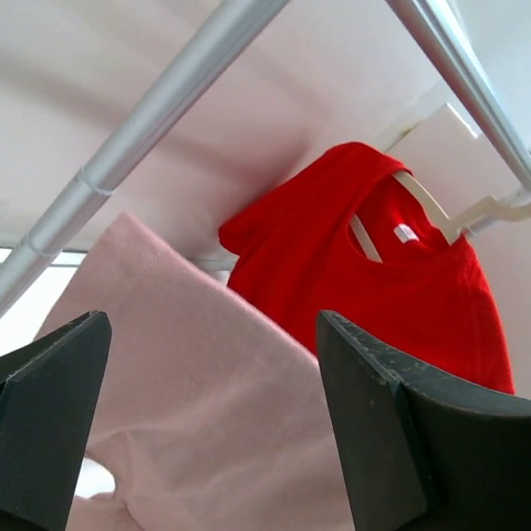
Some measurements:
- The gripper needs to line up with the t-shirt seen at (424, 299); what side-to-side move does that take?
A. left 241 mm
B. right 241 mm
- B.
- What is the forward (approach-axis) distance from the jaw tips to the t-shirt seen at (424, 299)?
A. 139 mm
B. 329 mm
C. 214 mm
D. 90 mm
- C.
